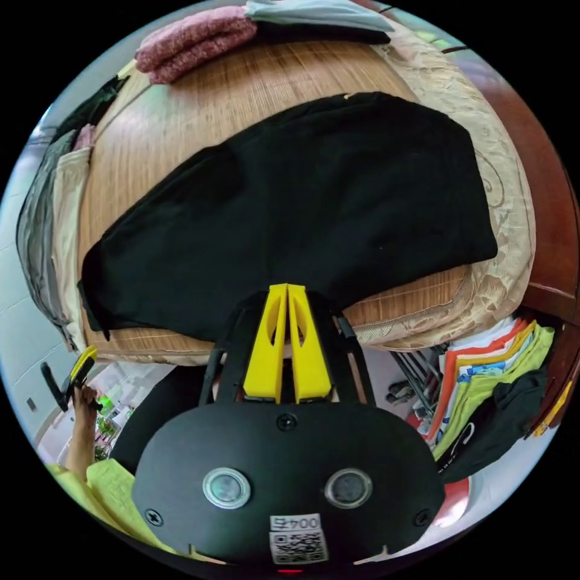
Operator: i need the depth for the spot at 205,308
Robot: about 21.6 centimetres
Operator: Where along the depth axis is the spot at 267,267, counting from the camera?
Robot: about 20.1 centimetres
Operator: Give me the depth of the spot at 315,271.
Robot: about 19.2 centimetres
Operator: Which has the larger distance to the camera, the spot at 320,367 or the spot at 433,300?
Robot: the spot at 433,300
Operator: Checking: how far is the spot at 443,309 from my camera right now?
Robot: about 20.7 centimetres
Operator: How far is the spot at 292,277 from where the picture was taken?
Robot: about 19.8 centimetres
